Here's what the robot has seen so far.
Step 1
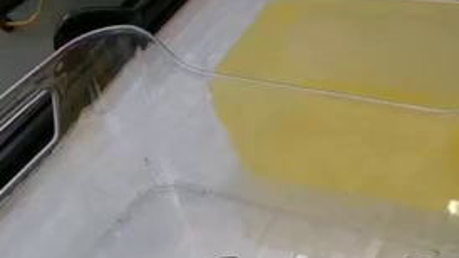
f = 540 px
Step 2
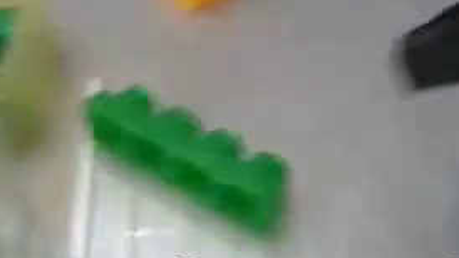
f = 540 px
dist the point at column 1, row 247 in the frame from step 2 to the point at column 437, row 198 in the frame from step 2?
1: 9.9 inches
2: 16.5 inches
1
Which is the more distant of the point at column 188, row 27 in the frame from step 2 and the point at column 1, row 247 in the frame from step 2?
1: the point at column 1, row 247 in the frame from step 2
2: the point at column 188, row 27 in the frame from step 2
2
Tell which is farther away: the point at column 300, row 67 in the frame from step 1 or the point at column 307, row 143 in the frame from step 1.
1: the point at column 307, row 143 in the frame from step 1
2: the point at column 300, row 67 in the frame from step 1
2
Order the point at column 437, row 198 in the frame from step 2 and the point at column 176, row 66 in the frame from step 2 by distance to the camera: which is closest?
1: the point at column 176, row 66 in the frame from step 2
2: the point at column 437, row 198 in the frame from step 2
2
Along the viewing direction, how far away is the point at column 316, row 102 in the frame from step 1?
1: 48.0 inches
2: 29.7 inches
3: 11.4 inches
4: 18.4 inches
3
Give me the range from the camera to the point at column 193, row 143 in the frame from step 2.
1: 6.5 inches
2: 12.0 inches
2
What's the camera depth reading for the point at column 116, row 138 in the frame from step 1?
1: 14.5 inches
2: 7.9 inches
1
